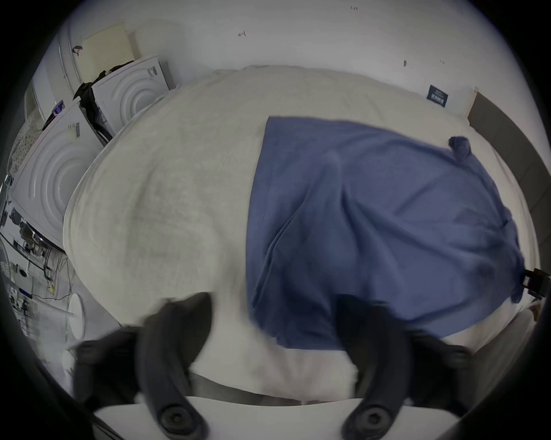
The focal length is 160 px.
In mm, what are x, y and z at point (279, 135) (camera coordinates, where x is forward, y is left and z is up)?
(226, -6, 129)

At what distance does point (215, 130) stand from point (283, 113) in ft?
0.42

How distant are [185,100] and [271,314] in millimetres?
647

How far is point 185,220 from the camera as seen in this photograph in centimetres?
16.5

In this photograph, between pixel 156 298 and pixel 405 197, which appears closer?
pixel 156 298

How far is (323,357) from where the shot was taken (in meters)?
0.10

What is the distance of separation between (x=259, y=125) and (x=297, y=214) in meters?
0.19

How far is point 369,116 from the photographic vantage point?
258 millimetres

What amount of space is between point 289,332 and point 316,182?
0.15 metres

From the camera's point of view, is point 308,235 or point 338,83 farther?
point 338,83

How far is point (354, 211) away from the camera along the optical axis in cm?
15.5

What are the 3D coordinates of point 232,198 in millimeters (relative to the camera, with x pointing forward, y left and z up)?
(174, 48, 24)

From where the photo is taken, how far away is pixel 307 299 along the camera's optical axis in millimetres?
119

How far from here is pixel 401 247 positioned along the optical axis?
132 mm

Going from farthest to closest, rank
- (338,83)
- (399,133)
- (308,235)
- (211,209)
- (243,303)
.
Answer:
(338,83) > (399,133) > (211,209) > (308,235) > (243,303)

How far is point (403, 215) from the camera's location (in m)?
0.15

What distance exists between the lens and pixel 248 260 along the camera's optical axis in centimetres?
13.9

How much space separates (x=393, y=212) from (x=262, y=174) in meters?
0.16

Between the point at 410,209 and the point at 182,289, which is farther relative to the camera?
the point at 410,209

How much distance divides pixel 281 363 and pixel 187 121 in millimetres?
446

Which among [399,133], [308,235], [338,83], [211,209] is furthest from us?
[338,83]

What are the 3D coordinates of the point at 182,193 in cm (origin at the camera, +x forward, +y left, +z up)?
(18.5, 11.9, 3.5)

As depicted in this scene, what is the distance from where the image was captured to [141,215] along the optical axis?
17.5cm
